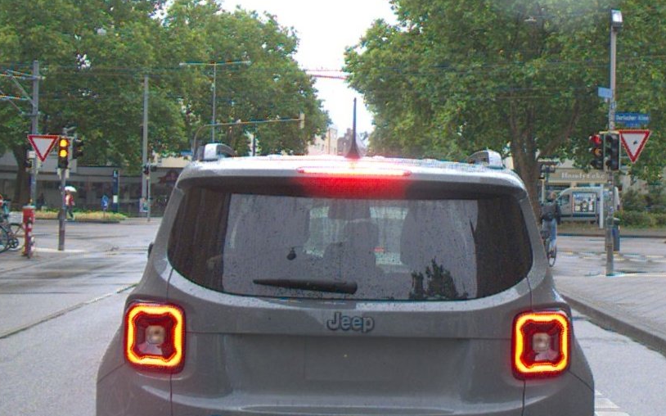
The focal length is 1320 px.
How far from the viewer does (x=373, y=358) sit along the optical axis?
438 cm

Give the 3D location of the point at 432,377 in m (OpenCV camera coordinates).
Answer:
(0.33, 0.53, 4.32)

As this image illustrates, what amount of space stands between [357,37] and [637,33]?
54.9 feet

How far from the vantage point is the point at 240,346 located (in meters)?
4.43

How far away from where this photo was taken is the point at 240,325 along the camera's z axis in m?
4.42

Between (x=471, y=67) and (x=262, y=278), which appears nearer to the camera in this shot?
(x=262, y=278)

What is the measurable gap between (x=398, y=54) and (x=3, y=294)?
53435 millimetres

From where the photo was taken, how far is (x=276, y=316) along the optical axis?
171 inches

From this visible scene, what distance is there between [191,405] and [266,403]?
24 cm

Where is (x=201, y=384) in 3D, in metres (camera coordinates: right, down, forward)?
(-0.43, 0.55, 4.41)

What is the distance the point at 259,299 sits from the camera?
4379mm

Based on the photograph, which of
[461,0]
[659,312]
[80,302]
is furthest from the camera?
[461,0]

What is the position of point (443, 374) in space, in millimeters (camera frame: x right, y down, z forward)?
(365, 524, 4349)

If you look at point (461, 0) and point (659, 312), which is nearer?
point (659, 312)

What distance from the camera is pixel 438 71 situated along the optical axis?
71.9 m

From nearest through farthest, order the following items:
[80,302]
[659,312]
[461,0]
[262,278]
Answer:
[262,278] < [659,312] < [80,302] < [461,0]

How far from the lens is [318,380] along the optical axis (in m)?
4.34

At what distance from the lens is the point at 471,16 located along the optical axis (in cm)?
7016

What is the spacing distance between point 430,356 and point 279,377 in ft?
1.71

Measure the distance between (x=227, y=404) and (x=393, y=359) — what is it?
0.56 meters

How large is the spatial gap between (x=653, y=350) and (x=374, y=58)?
60.6 m

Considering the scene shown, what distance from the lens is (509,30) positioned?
7417cm

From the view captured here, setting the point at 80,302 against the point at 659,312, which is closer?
the point at 659,312
